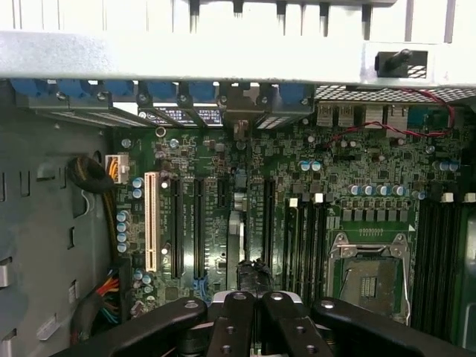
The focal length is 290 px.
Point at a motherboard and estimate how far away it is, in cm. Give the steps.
Location: (336, 213)
Opposite edges: (117, 225), (449, 219)
Apparent size = sqrt((449 - 117)^2 + (225 - 219)^2) = 332 px
Actual size ≈ 29.8 cm
Distance from the camera = focal length * actual size / apparent size = 290 * 29.8 / 332 = 26.0 cm
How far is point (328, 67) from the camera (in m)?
0.107
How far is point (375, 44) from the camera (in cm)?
10.7
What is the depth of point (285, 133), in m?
0.257
